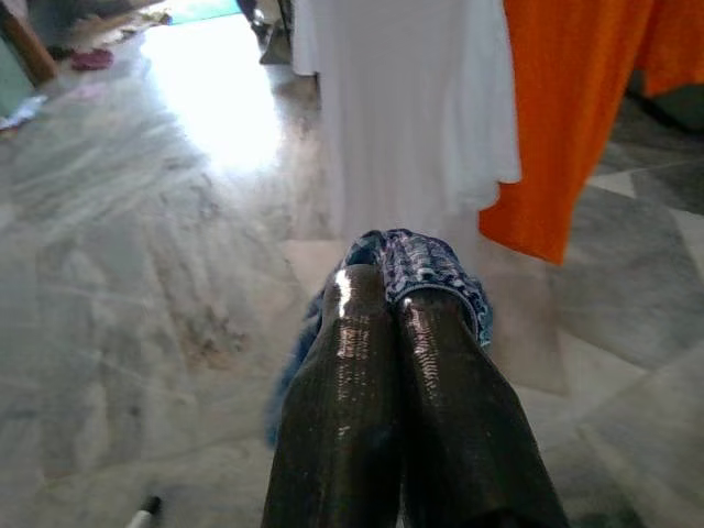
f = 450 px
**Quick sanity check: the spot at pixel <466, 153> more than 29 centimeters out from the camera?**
yes

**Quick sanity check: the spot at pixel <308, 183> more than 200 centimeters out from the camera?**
no

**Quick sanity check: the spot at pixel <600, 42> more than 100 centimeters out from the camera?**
no

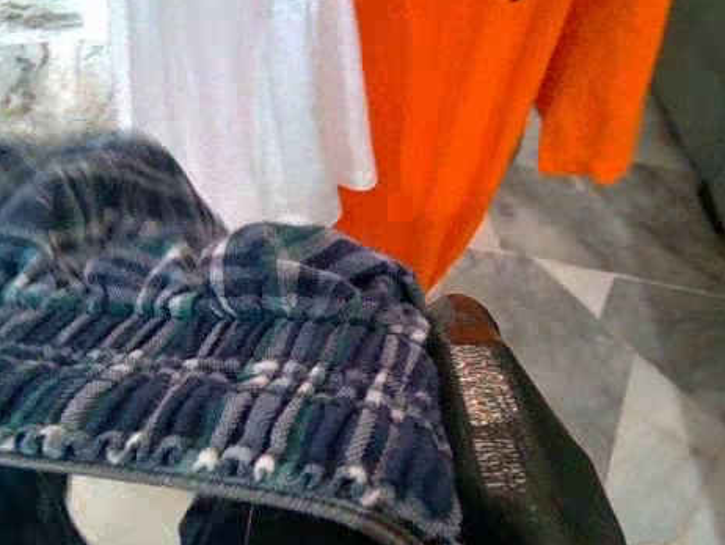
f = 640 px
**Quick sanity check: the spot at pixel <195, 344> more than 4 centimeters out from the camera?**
yes

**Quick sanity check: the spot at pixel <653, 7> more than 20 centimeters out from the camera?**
yes

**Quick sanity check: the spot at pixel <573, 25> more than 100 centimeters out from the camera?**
no

